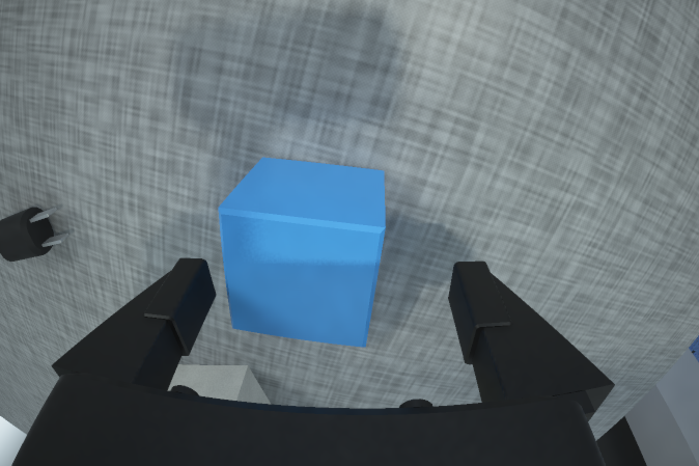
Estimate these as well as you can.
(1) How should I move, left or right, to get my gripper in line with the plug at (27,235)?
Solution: Looks like left.
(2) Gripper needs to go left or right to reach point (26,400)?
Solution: My answer: left.
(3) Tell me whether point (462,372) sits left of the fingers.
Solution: no
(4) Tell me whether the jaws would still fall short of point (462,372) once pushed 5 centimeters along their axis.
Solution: no
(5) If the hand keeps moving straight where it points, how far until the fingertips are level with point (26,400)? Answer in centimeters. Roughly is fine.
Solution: 4 centimeters from the fingertips.
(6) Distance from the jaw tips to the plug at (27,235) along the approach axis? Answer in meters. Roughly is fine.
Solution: About 0.02 meters.
